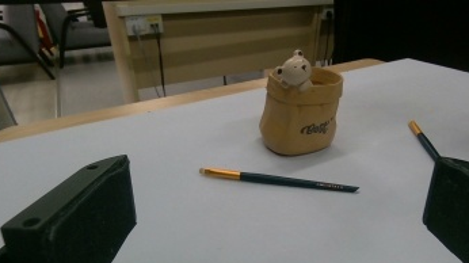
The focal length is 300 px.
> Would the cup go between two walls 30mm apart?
No.
